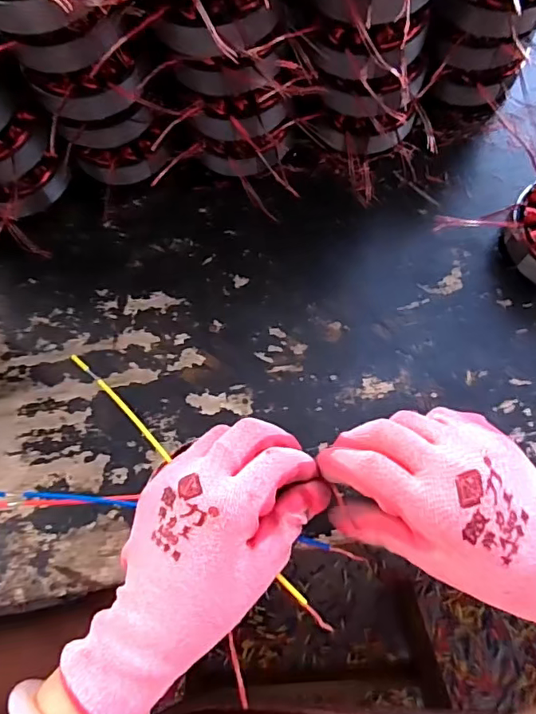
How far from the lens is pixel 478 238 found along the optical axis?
406 millimetres

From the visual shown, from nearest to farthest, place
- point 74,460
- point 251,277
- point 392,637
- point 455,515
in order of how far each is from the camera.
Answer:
point 455,515 < point 74,460 < point 251,277 < point 392,637

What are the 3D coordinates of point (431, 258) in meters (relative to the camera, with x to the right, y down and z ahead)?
(0.126, -0.077, 0.405)

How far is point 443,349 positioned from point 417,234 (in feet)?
0.316

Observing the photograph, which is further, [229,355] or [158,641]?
[229,355]

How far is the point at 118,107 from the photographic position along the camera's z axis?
0.360 m

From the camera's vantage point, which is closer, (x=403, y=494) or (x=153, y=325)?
(x=403, y=494)

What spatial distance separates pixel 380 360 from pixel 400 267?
0.079 m

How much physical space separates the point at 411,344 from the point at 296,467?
0.151 m

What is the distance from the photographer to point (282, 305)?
0.397 metres

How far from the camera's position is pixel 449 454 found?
26.3 centimetres

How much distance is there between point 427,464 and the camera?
0.856 feet

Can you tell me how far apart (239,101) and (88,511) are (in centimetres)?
30.0

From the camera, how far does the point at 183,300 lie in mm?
400

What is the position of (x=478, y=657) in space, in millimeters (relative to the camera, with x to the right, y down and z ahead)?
(315, 448, 831)

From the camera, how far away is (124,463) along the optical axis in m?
0.362

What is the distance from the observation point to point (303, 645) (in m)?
0.835

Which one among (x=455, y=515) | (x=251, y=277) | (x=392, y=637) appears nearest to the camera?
(x=455, y=515)

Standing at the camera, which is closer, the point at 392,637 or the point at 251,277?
the point at 251,277

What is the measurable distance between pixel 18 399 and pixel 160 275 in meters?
0.138

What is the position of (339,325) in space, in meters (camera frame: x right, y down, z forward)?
(0.053, -0.025, 0.390)

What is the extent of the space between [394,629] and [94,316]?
0.710 metres

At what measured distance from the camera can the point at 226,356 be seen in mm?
386
